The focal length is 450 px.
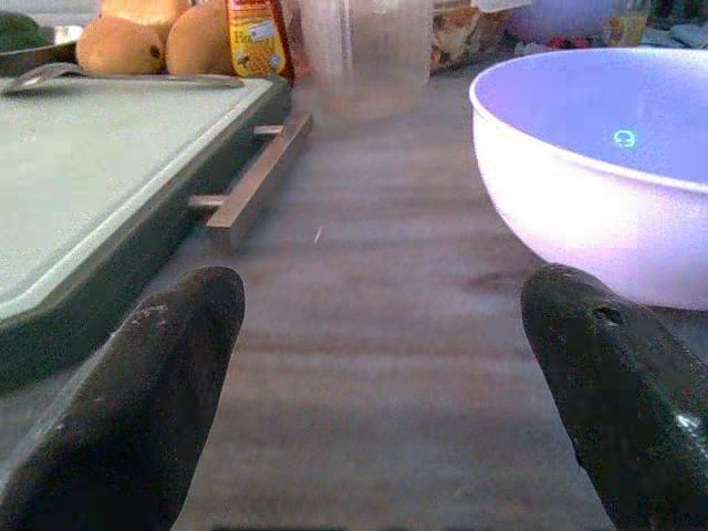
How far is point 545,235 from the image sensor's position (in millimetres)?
133

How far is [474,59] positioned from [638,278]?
1.105ft

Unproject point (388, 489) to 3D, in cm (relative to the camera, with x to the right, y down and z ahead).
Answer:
(0.7, 5.5, 11.0)

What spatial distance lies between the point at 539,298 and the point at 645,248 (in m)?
0.044

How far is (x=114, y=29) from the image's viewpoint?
37.5 centimetres

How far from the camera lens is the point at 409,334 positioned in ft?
0.488

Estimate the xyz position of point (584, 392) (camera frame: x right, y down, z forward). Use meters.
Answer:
(0.038, 0.021, 0.075)

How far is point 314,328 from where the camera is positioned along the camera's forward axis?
152 millimetres

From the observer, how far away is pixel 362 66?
29.3 centimetres

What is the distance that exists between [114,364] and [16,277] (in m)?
0.121

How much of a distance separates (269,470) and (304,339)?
45mm

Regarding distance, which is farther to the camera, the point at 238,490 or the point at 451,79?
the point at 451,79

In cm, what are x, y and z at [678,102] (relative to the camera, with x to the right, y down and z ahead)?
(13.6, -7.1, 18.9)

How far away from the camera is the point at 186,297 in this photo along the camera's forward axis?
7.7 centimetres

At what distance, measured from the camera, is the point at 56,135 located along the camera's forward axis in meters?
0.256

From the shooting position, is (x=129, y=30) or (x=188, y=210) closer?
(x=188, y=210)

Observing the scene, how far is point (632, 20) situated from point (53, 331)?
1.579 feet

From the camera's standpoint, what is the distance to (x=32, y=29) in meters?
0.460

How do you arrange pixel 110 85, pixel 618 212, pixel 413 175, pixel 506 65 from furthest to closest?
pixel 110 85, pixel 413 175, pixel 506 65, pixel 618 212

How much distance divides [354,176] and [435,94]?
148 mm

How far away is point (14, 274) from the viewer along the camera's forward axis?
0.494 ft

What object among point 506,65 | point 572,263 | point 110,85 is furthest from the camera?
point 110,85

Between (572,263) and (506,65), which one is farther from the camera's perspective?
(506,65)
